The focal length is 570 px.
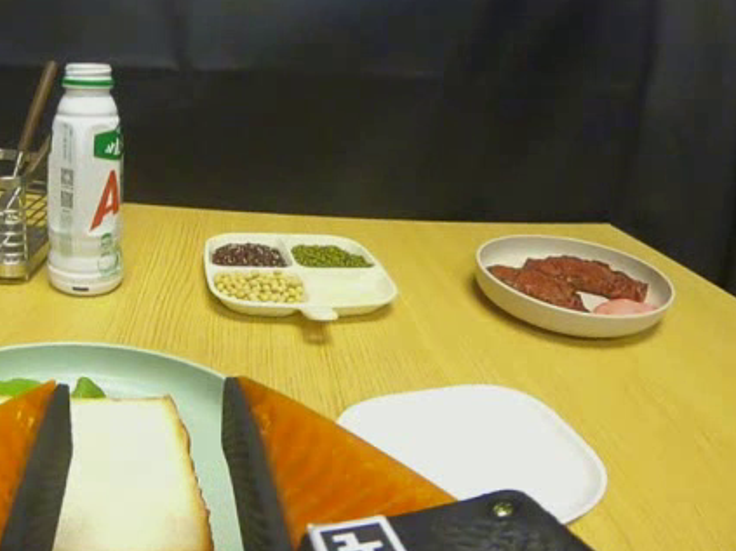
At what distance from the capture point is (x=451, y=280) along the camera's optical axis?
55.9 centimetres

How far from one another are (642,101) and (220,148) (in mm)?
613

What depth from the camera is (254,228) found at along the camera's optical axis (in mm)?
643

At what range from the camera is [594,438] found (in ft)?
1.058

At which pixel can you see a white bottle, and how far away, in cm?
(86, 185), 39.1 cm

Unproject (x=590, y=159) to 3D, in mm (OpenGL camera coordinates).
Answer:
(329, 163, -760)

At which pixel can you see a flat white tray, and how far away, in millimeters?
[479,447], 304 millimeters

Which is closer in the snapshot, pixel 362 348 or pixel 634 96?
pixel 362 348

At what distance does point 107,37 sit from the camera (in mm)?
574

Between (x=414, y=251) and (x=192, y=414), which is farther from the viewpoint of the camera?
(x=414, y=251)

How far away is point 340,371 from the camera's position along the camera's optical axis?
381 millimetres

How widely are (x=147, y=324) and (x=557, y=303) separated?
0.335 meters

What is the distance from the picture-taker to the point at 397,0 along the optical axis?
0.605m

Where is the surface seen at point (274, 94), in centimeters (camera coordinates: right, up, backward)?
(-10.5, 24.3, -63.5)

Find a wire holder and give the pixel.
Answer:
(2,214)

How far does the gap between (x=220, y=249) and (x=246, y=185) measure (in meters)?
0.183

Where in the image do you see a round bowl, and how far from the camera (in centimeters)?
(573, 284), 53.4 centimeters

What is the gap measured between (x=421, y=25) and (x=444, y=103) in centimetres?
11.2

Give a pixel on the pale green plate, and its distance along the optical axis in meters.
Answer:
[155,372], 0.301 meters

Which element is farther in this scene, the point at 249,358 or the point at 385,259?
the point at 385,259

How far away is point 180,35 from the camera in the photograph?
58.6 cm

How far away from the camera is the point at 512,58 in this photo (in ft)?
2.190
